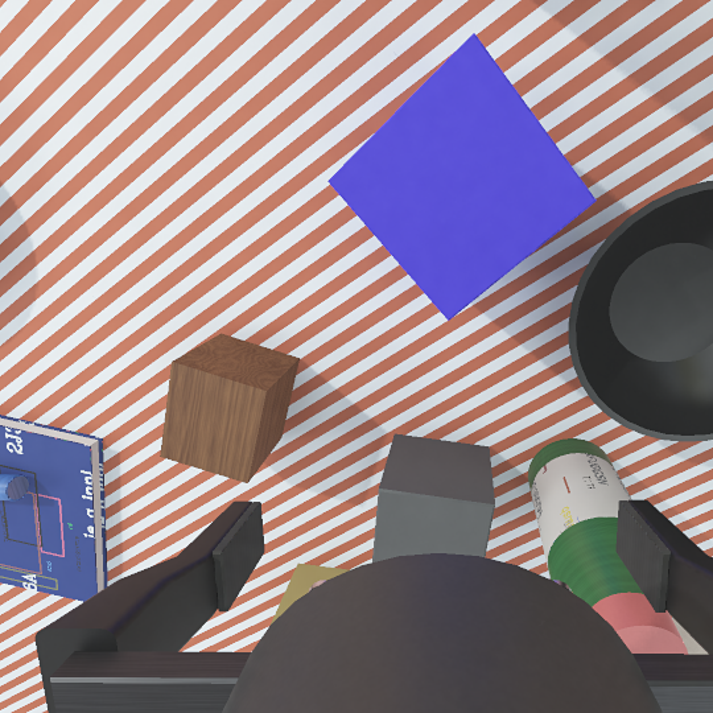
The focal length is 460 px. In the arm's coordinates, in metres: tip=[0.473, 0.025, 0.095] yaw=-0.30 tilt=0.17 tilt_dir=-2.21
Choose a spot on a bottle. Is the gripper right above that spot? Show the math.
Bottle: at (588, 542)
Where the gripper would land: (450, 370)
Error right in the image ≈ 0.054 m
Error up in the image ≈ -0.041 m
Image right, in the arm's axes = (cos(yaw), sin(yaw)) = (cos(-0.30), sin(-0.30)) = (0.955, -0.296)
Image up, in the arm's axes = (-sin(yaw), cos(yaw)) = (0.296, 0.955)
Move = error right × image right + error up × image up = 0.054 × (0.955, -0.296) + (-0.041) × (0.296, 0.955) = (0.039, -0.055) m
Goal = tip + move = (0.473, 0.025) + (0.039, -0.055) = (0.512, -0.030) m
Length of the move = √(0.039² + (-0.055)²) = 0.067 m
Lined up (within 0.02 m)? 0.067 ≥ 0.02, so no
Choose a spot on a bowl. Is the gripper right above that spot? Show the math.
Bowl: at (712, 309)
Where the gripper would land: (450, 370)
Error right in the image ≈ 0.122 m
Error up in the image ≈ 0.033 m
Image right, in the arm's axes = (cos(yaw), sin(yaw)) = (cos(-0.30), sin(-0.30)) = (0.955, -0.296)
Image up, in the arm's axes = (-sin(yaw), cos(yaw)) = (0.296, 0.955)
Move = error right × image right + error up × image up = 0.122 × (0.955, -0.296) + 0.033 × (0.296, 0.955) = (0.126, -0.005) m
Goal = tip + move = (0.473, 0.025) + (0.126, -0.005) = (0.599, 0.020) m
Length of the move = √(0.126² + (-0.005)²) = 0.126 m
Lined up (within 0.02 m)? 0.126 ≥ 0.02, so no
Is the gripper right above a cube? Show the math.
Cube: at (433, 499)
Where the gripper would land: (450, 370)
Error right in the image ≈ -0.005 m
Error up in the image ≈ -0.041 m
Image right, in the arm's axes = (cos(yaw), sin(yaw)) = (cos(-0.30), sin(-0.30)) = (0.955, -0.296)
Image up, in the arm's axes = (-sin(yaw), cos(yaw)) = (0.296, 0.955)
Move = error right × image right + error up × image up = -0.005 × (0.955, -0.296) + (-0.041) × (0.296, 0.955) = (-0.017, -0.038) m
Goal = tip + move = (0.473, 0.025) + (-0.017, -0.038) = (0.456, -0.013) m
Length of the move = √((-0.017)² + (-0.038)²) = 0.042 m
Lined up (within 0.02 m)? 0.042 ≥ 0.02, so no
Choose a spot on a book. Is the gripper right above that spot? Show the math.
Book: at (44, 519)
Where the gripper would land: (450, 370)
Error right in the image ≈ -0.244 m
Error up in the image ≈ -0.095 m
Image right, in the arm's axes = (cos(yaw), sin(yaw)) = (cos(-0.30), sin(-0.30)) = (0.955, -0.296)
Image up, in the arm's axes = (-sin(yaw), cos(yaw)) = (0.296, 0.955)
Move = error right × image right + error up × image up = -0.244 × (0.955, -0.296) + (-0.095) × (0.296, 0.955) = (-0.261, -0.019) m
Goal = tip + move = (0.473, 0.025) + (-0.261, -0.019) = (0.212, 0.006) m
Length of the move = √((-0.261)² + (-0.019)²) = 0.262 m
Lined up (within 0.02 m)? 0.262 ≥ 0.02, so no
